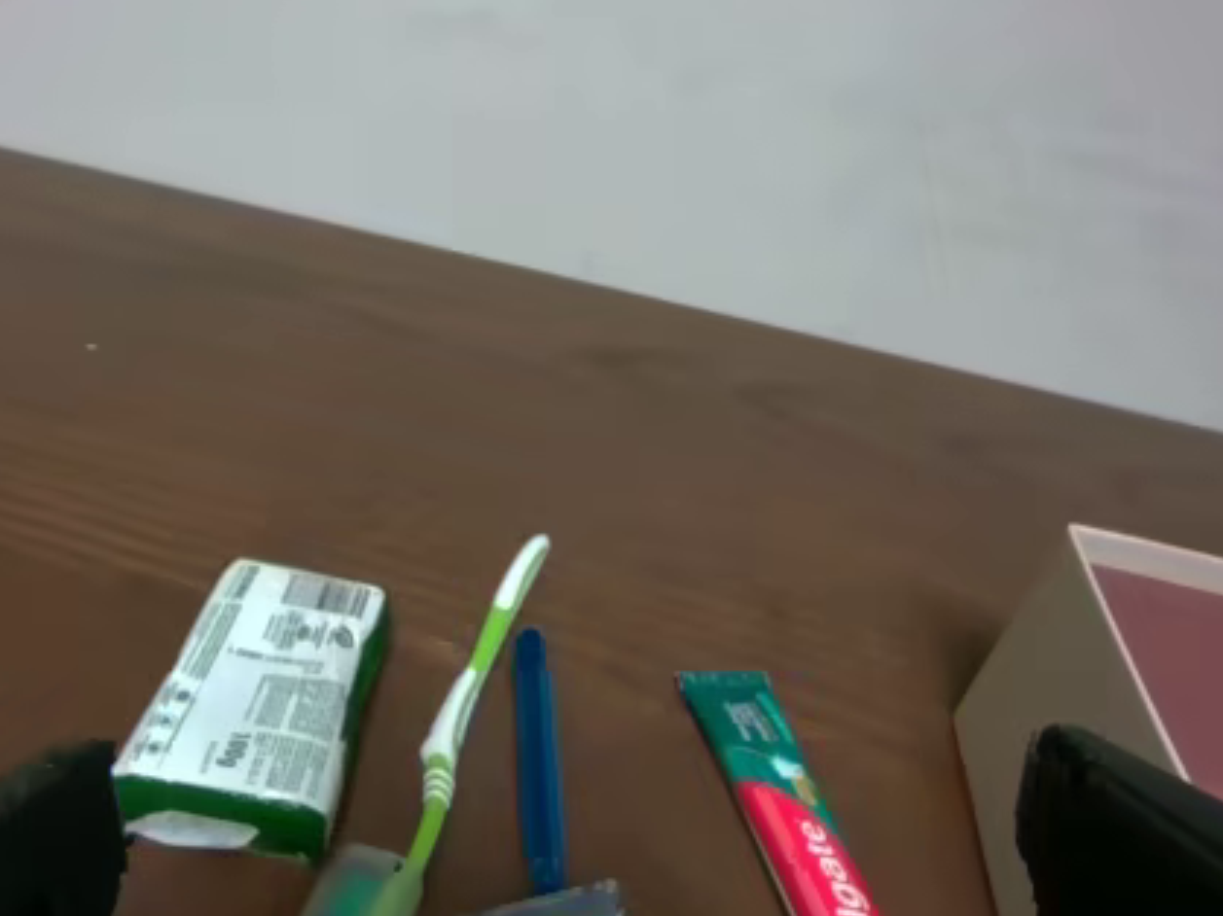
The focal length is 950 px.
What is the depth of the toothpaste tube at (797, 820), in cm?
29.1
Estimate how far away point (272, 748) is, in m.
0.250
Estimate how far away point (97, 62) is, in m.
0.594
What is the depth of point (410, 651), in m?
0.326
